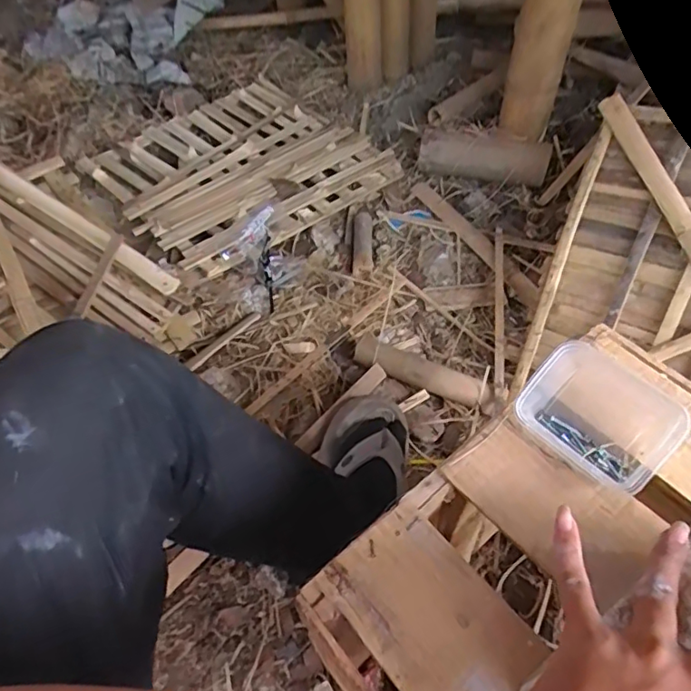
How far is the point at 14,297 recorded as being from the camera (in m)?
0.786

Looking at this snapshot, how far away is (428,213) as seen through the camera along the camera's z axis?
1119mm

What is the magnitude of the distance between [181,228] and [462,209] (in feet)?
1.824

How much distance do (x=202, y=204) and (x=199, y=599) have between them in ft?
2.342

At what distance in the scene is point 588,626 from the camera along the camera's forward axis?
249 mm

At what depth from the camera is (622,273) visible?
0.788 m

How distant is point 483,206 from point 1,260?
85.6cm

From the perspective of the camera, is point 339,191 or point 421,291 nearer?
point 421,291

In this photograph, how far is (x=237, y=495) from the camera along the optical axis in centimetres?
46.9

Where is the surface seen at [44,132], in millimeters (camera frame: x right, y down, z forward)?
(-685, -485, 1263)

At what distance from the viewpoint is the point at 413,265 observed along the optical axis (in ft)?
3.404

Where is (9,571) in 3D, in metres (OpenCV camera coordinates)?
(-0.180, 0.121, 0.297)

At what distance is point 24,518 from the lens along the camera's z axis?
30.4 centimetres

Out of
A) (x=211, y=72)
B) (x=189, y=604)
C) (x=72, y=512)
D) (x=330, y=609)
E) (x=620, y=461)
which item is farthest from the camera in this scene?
(x=211, y=72)

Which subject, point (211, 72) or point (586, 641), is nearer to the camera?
point (586, 641)

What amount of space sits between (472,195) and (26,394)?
990 millimetres

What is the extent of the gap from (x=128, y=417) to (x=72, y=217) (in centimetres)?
67.4

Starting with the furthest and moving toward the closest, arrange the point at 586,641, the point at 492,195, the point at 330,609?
the point at 492,195, the point at 330,609, the point at 586,641

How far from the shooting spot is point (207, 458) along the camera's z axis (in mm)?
433

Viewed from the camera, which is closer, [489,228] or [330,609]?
[330,609]

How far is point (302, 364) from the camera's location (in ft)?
2.800

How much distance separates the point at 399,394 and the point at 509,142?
60.3 centimetres

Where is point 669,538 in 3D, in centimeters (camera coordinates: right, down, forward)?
(17.4, 10.4, 29.8)
